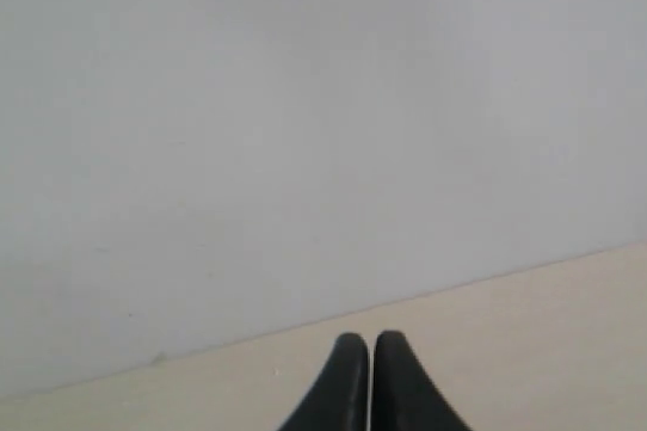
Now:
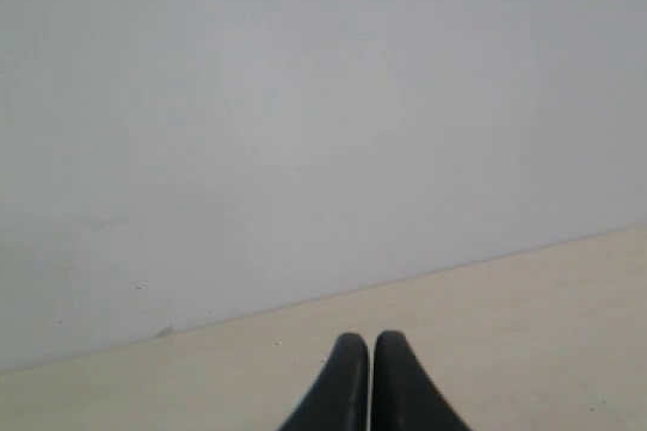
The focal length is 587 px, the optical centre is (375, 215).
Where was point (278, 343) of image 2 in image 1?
[275, 372]
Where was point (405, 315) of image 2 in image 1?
hidden
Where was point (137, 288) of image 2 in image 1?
[130, 315]
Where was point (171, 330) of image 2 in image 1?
[166, 355]
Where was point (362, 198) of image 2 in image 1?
[357, 221]
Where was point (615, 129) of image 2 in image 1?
[615, 147]
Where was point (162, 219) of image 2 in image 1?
[154, 246]
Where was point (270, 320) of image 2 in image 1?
[266, 345]
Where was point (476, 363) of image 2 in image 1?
[477, 398]
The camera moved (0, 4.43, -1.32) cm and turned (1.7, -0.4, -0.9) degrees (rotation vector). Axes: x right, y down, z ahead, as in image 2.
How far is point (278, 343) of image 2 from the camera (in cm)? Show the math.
In image 1: (275, 372)
Lens distortion: small
Without the rotation = (275, 372) rotated by (-1.7, 0.4, 0.9) degrees = (276, 389)
Parallax in y = 389 - 343 = 46 px
Pixels from centre = 389 - 215 = 174 px
Depth = (focal length * move down - pixels from centre * move ahead) / parallax = (587 * 4.43 - 174 * (-1.32)) / 46 = (2600.41 - (-229.68)) / 46 = 2830.09 / 46 = 61.5 cm
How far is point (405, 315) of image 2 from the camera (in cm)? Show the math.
In image 1: hidden, so can't triangulate
Depth ≈ 61.4 cm
